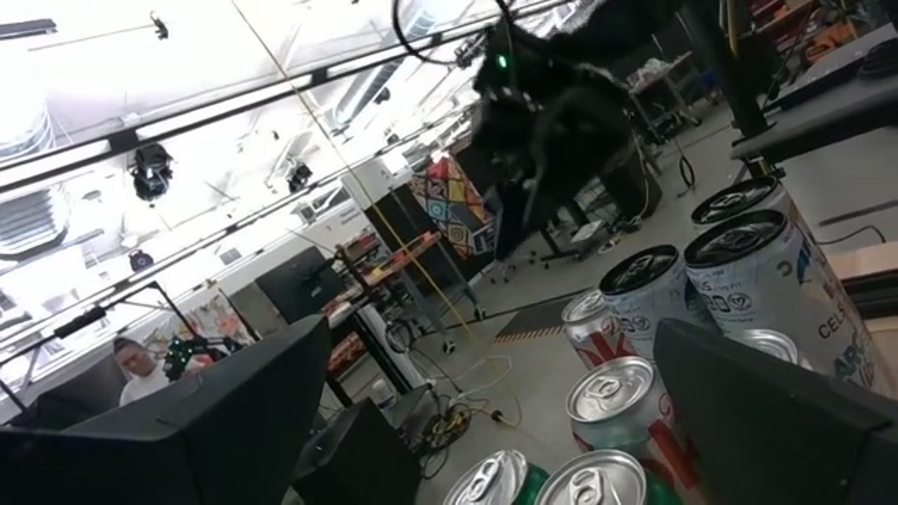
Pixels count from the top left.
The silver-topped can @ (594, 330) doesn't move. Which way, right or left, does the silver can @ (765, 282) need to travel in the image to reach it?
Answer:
left
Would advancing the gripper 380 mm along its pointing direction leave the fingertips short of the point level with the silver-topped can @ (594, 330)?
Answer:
No.
